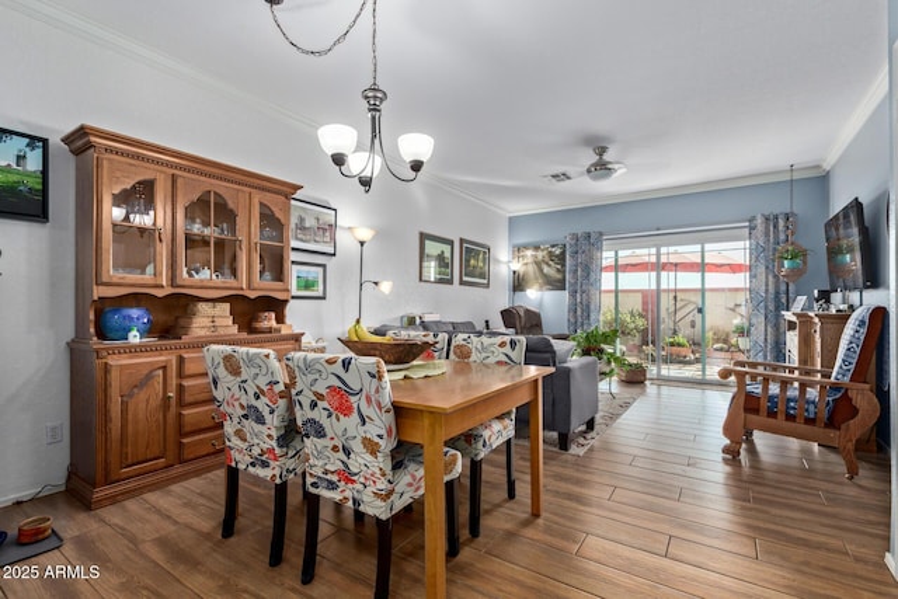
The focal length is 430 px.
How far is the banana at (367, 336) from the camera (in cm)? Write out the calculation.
Opposite edges: (347, 335), (392, 339)
Real size ≈ 22.5 cm
Apparent size = √((392 − 347)² + (339 − 335)²) = 45 px
Distance = focal length × real size ÷ apparent size = 430 × 22.5 ÷ 45 = 215.0 cm
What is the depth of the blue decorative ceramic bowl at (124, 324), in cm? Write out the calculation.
Opposite edges: (98, 323), (152, 323)
Real size ≈ 30.9 cm
Apparent size = 152 − 98 = 54 px
Distance = focal length × real size ÷ apparent size = 430 × 30.9 ÷ 54 = 246.1 cm
